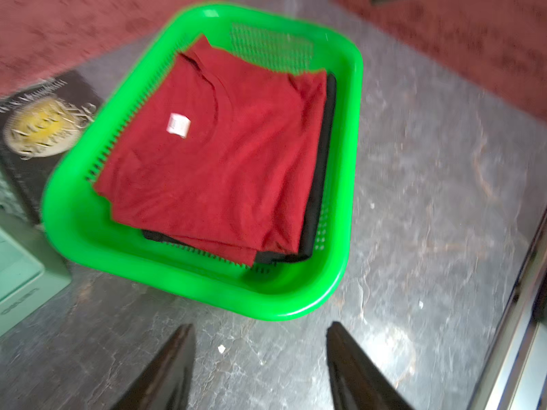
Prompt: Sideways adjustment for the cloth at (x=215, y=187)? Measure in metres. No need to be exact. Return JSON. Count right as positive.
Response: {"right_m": -0.05}

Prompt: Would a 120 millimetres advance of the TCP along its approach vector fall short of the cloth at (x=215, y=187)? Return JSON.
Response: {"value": true}

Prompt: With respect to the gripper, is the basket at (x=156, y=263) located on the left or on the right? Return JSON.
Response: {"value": "left"}

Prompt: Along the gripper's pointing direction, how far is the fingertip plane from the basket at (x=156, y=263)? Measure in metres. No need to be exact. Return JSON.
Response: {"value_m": 0.08}

